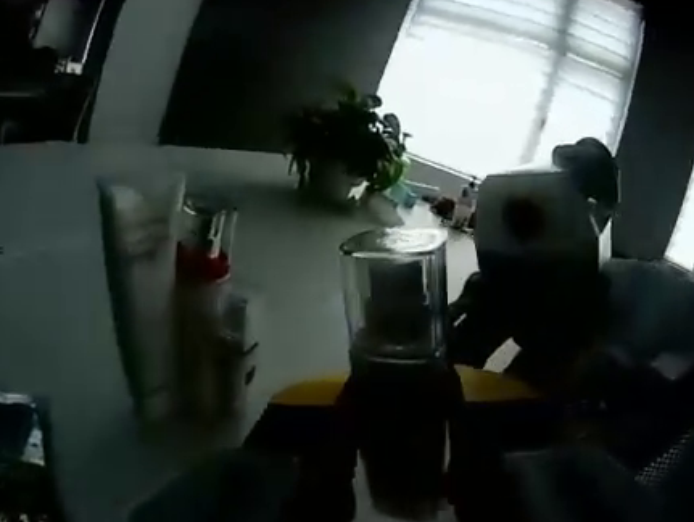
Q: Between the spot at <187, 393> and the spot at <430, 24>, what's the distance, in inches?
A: 105.6 in
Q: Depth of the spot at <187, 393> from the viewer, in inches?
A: 9.5 in
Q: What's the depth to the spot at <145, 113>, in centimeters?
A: 224.4 cm
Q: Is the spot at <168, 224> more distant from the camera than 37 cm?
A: no
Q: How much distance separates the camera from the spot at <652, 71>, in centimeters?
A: 135.2 cm
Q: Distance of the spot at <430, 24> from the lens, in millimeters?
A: 2039 mm
